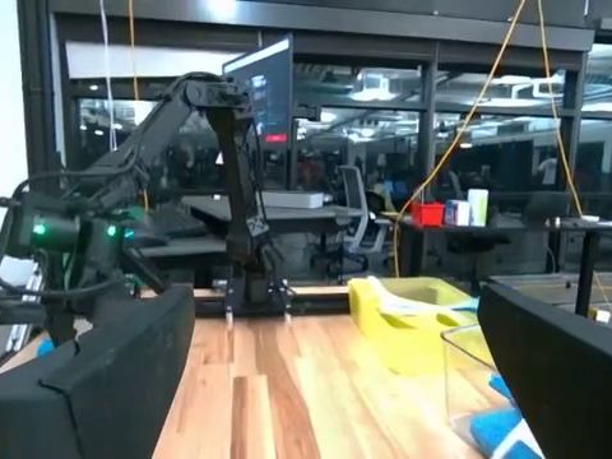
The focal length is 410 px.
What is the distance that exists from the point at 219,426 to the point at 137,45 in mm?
3122

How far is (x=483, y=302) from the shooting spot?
0.345 feet

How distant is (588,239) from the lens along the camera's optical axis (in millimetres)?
2936

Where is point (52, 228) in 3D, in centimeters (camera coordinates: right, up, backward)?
(-29.2, 0.1, -47.1)

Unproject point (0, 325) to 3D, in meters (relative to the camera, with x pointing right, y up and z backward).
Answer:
(-0.521, -0.164, -0.694)

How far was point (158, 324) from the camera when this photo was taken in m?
0.084

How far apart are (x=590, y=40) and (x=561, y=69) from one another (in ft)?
1.119

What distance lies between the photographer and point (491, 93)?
3.726m

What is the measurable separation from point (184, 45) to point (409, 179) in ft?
7.098

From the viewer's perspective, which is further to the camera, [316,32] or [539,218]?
[316,32]

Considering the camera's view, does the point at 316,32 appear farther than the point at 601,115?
No

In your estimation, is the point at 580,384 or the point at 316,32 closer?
the point at 580,384

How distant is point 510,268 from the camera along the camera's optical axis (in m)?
4.024

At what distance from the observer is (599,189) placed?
4.188 meters

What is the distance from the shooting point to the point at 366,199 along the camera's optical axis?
3.464 m

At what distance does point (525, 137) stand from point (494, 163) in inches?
15.41

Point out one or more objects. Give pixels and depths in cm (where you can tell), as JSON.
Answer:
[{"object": "yellow bin", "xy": [407, 324]}, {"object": "wooden table", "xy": [270, 381], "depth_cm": 54.2}]

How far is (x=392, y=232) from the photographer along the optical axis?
3344 mm
